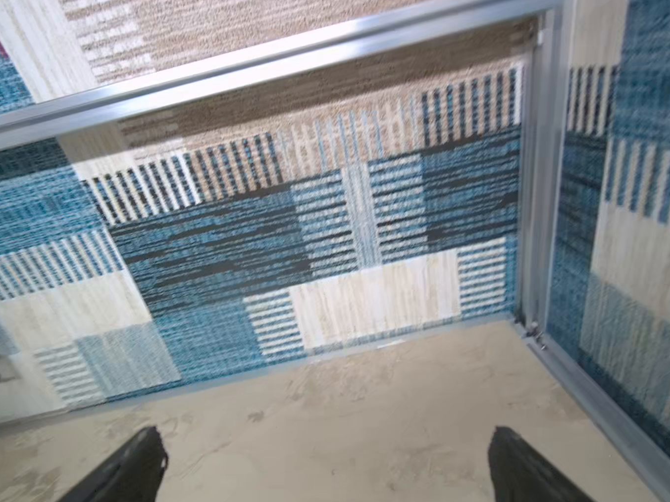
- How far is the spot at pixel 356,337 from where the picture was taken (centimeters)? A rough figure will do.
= 54
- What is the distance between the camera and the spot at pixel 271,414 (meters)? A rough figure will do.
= 0.43
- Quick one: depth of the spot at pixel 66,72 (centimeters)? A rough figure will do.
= 36
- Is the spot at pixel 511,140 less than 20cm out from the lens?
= no
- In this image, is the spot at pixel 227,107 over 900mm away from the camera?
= no
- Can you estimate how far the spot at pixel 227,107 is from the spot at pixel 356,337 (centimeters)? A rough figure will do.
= 36
